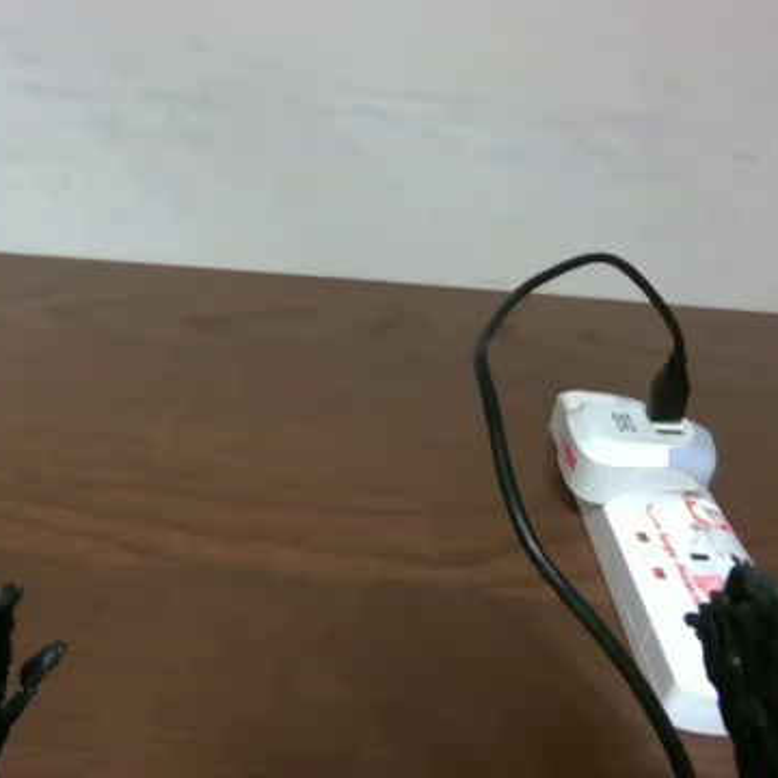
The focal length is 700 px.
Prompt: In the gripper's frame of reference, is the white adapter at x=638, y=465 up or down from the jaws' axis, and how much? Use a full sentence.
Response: The up/down offset of the white adapter at x=638, y=465 from the tool axis, in the gripper frame, is 100 mm down.

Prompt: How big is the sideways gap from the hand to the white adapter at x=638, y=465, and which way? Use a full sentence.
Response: With respect to the gripper tips, the lateral displacement of the white adapter at x=638, y=465 is 136 mm to the right.

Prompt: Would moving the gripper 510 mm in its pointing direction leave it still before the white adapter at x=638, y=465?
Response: no

